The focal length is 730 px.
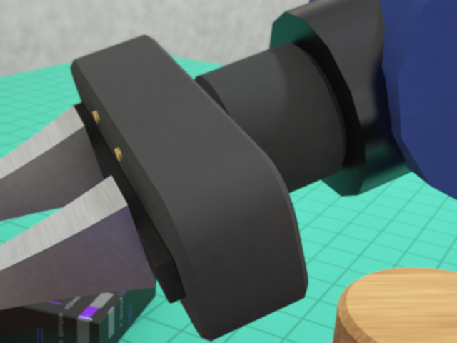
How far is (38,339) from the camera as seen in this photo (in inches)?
16.32

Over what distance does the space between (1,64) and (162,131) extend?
2.631m

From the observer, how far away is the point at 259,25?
377.5 cm

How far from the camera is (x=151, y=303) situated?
0.477 m

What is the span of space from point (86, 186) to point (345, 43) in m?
0.119

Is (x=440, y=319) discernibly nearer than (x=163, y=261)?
Yes

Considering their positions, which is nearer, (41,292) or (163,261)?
(163,261)

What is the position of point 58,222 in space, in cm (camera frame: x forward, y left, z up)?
(24.6, 5.7, -1.7)

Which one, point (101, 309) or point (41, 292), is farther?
point (101, 309)

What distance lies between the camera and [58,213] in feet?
0.820

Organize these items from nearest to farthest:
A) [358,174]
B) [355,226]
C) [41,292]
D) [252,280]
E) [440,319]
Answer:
[440,319], [252,280], [41,292], [358,174], [355,226]

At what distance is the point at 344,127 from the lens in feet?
0.911

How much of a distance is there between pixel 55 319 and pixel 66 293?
168mm

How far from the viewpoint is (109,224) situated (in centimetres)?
23.8

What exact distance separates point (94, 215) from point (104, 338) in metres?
0.189

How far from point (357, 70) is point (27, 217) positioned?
39.7cm

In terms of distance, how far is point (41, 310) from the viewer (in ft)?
1.338

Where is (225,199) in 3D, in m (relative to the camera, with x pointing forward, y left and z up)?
(0.215, 0.001, -0.008)

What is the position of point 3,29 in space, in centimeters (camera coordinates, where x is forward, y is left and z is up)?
(268.7, 82.6, 52.2)

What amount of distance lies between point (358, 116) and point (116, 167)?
0.092 m

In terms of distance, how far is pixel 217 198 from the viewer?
0.705ft

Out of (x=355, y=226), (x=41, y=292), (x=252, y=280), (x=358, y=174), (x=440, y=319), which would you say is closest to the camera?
(x=440, y=319)

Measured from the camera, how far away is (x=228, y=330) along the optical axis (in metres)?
0.233
